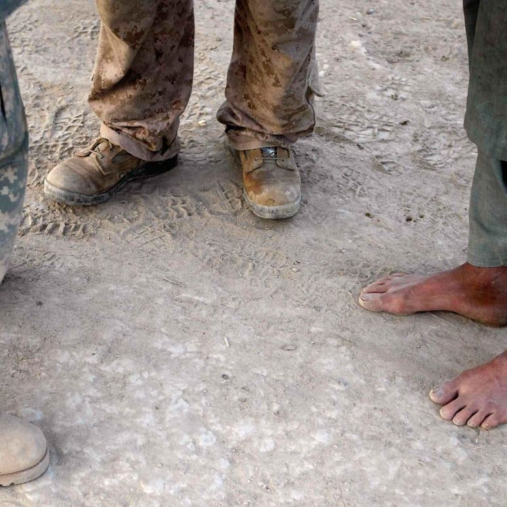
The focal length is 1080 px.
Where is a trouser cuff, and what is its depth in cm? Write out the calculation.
Pixel: (139, 144)
Edges: (100, 135), (179, 152)
Size in the image = √((179 − 100)² + (152 − 135)²) = 81 px
Actual size ≈ 14.5 cm
Distance = focal length × actual size / size in the image = 1080 × 14.5 / 81 = 193.3 cm
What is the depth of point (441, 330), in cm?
173.9
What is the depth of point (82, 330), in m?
1.677
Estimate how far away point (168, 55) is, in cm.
188.6
